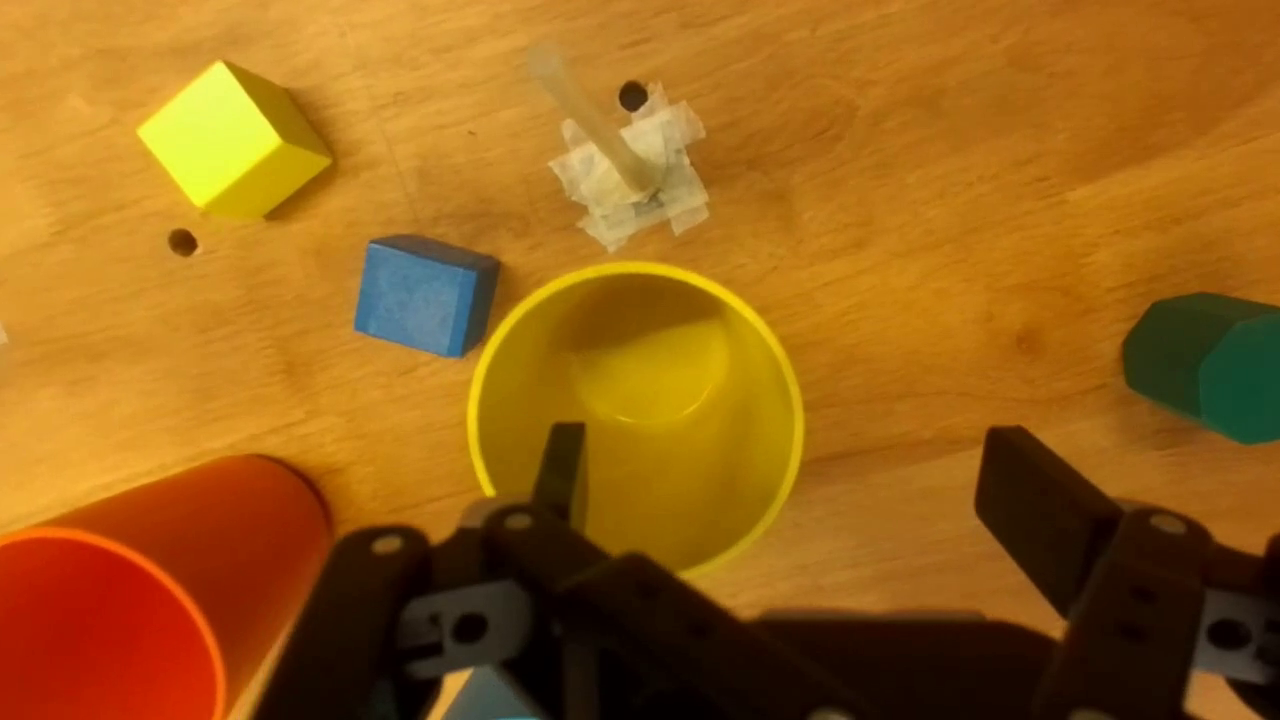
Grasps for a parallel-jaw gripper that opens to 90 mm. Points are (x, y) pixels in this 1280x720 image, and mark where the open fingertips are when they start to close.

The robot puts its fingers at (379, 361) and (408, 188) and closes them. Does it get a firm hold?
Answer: Yes

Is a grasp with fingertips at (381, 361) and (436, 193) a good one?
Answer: Yes

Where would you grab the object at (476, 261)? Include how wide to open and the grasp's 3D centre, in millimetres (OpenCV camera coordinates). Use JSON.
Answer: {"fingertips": [[394, 396], [477, 173]], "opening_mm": 81, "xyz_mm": [-69, -25, 242]}

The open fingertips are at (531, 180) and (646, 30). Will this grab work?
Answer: Yes

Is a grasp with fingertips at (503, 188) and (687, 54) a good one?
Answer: Yes

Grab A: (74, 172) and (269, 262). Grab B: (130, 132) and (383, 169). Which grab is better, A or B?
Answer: B

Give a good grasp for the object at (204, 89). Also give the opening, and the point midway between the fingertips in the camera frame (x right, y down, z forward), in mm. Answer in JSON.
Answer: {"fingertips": [[156, 98], [357, 184]], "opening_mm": 68, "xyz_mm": [-122, -71, 234]}

